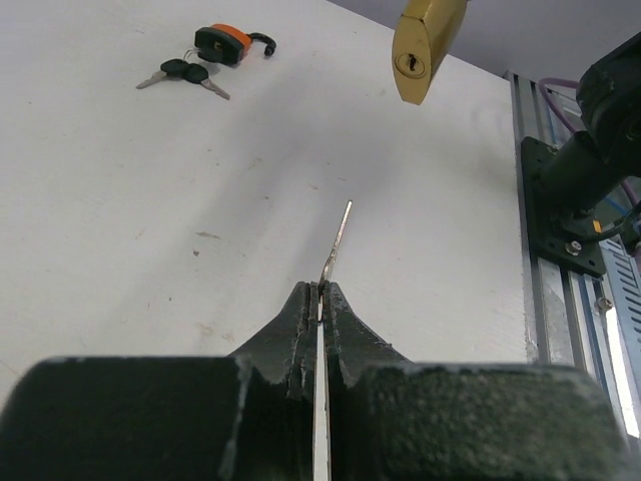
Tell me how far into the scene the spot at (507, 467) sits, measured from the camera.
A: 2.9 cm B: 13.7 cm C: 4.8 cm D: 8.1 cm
A: 2.9 cm
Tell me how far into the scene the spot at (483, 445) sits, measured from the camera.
3.0 cm
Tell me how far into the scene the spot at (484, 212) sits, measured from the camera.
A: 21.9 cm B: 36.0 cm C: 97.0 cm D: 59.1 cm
B: 36.0 cm
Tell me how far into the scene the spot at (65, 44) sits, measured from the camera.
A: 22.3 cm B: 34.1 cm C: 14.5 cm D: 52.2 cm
B: 34.1 cm
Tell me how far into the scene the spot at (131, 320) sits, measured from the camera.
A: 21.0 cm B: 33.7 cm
A: 21.0 cm
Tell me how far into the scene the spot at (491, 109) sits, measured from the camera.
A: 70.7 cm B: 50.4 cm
B: 50.4 cm
